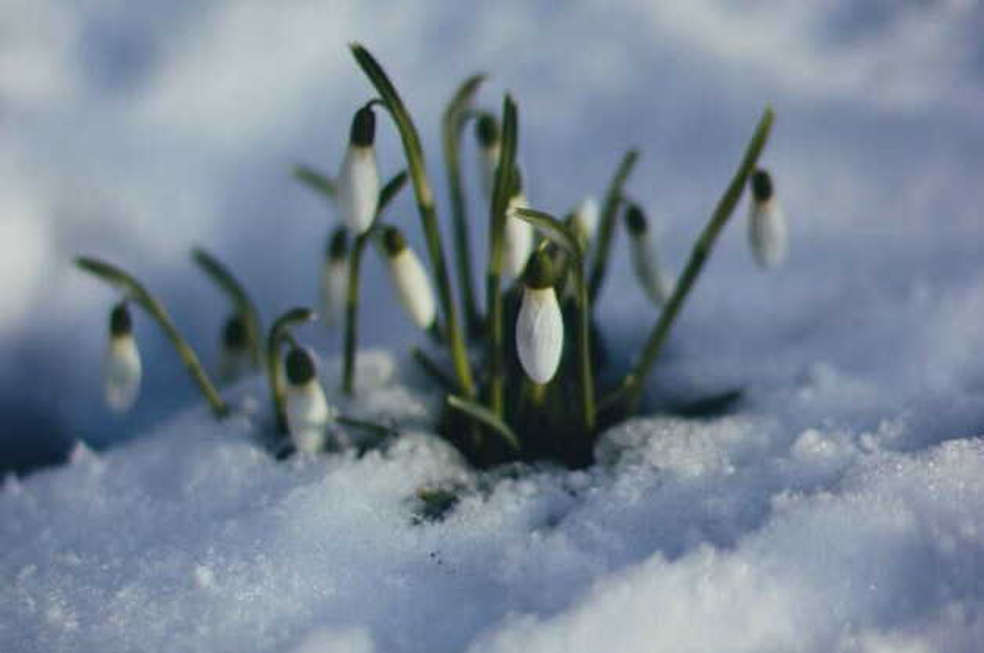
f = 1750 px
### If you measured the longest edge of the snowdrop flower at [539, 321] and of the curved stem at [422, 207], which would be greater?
By real-world size, the winner out of the snowdrop flower at [539, 321] and the curved stem at [422, 207] is the curved stem.

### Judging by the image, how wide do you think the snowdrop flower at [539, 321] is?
Side to side, the width of the snowdrop flower at [539, 321] is about 0.8cm.

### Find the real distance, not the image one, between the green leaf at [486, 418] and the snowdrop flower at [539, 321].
The Euclidean distance from the green leaf at [486, 418] to the snowdrop flower at [539, 321] measures 3.1cm.

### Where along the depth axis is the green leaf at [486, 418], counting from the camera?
The distance from the camera to the green leaf at [486, 418] is 33.4cm.

